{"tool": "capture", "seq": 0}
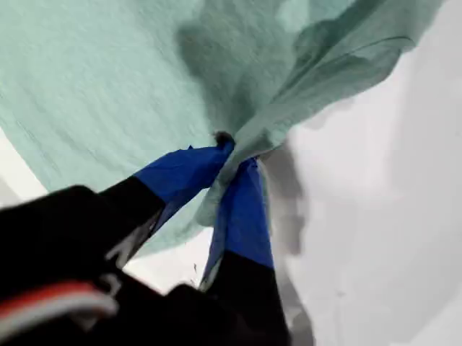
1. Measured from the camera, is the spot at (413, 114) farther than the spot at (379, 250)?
no
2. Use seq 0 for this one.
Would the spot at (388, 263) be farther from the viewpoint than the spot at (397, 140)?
yes
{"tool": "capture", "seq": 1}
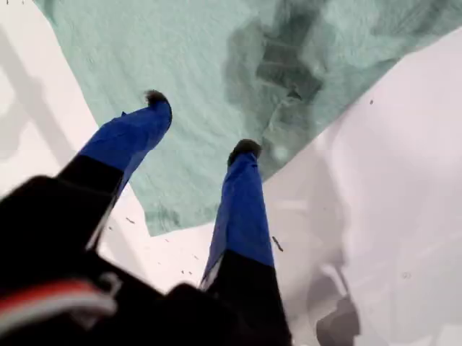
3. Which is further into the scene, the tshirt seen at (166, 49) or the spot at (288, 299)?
the spot at (288, 299)
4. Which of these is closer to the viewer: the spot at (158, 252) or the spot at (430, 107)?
the spot at (430, 107)
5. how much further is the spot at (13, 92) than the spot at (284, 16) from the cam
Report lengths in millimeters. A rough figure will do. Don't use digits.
one hundred twenty-two millimetres
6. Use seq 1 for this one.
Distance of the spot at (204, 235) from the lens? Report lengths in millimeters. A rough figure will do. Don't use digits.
three hundred forty-three millimetres
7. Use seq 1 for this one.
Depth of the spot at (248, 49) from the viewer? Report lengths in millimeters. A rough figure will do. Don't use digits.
two hundred fifty millimetres
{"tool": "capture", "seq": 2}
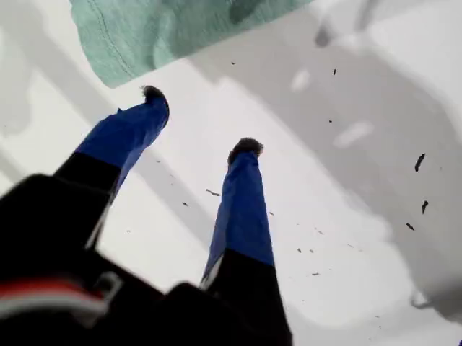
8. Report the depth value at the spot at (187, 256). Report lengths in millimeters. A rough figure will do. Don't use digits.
three hundred eleven millimetres
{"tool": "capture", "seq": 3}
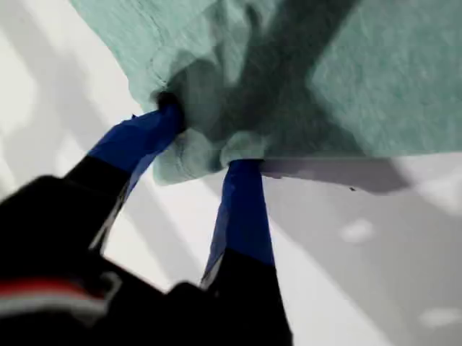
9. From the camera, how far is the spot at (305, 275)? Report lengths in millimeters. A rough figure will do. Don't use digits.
one hundred fifty-six millimetres
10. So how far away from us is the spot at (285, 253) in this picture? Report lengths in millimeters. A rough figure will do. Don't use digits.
one hundred fifty-six millimetres
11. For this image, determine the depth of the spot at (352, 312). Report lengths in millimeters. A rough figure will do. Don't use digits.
one hundred fifty-one millimetres
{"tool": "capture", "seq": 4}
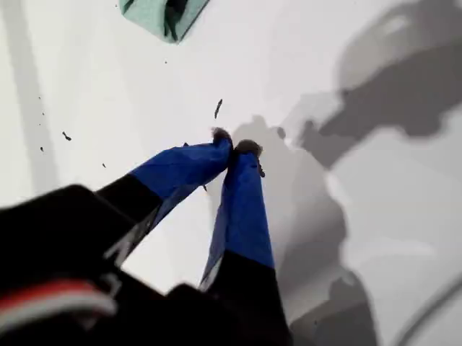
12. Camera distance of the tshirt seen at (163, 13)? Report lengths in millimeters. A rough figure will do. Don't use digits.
one hundred ninety-eight millimetres
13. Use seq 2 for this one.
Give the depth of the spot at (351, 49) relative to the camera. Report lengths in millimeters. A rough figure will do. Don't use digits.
one hundred fifty-four millimetres
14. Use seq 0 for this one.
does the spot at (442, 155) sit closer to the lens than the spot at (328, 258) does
yes
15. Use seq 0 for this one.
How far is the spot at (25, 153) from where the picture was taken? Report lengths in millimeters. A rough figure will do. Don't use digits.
three hundred twenty-nine millimetres
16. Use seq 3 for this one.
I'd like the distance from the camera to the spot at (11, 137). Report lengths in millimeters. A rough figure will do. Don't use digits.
two hundred fifty-two millimetres
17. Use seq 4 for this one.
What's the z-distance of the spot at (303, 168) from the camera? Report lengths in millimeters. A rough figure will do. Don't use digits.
one hundred eighty-eight millimetres
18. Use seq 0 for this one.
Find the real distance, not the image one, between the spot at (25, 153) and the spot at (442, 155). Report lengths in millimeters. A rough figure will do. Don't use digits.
three hundred thirty-five millimetres
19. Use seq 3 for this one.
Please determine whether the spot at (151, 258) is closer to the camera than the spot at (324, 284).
no
